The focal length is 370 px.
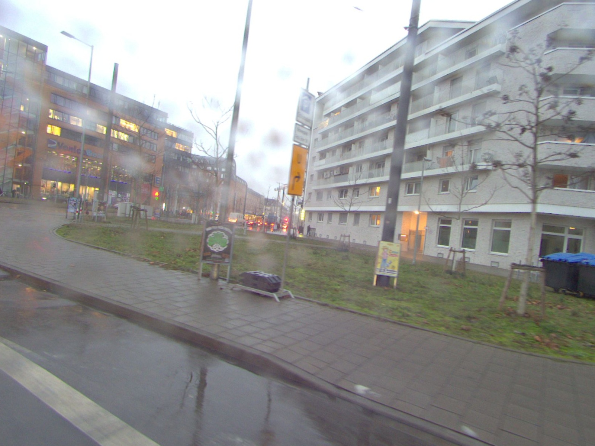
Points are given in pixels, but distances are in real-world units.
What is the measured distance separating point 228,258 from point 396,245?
4.56 metres

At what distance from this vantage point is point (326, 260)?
15.2 meters

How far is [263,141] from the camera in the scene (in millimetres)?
6875

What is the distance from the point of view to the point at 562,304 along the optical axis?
9.87m

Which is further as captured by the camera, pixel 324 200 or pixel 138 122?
pixel 324 200

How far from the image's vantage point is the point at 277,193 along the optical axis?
6.90 m

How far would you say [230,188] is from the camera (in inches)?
329

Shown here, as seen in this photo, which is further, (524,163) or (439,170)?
(439,170)

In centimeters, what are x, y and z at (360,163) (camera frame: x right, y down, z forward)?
(761, -692, 4430)

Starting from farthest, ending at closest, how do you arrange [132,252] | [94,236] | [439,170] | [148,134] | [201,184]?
[201,184] > [439,170] > [148,134] > [94,236] > [132,252]

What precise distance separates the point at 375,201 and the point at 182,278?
3407 cm

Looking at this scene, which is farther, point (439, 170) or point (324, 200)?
point (324, 200)

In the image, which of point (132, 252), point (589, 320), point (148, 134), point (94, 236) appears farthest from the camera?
point (148, 134)

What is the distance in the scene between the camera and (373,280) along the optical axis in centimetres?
1045

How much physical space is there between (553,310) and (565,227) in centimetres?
1769

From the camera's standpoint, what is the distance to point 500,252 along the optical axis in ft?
83.7

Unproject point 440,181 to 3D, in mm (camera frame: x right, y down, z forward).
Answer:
(12316, -3460, 31125)

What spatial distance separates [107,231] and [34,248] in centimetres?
656

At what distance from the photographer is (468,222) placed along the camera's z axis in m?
29.6

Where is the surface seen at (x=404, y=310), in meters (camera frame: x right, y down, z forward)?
(2.18, 1.71, 7.34)

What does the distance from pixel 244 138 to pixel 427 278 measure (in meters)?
9.01

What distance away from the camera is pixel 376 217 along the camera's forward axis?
4086cm

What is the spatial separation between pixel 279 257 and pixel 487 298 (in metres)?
7.59
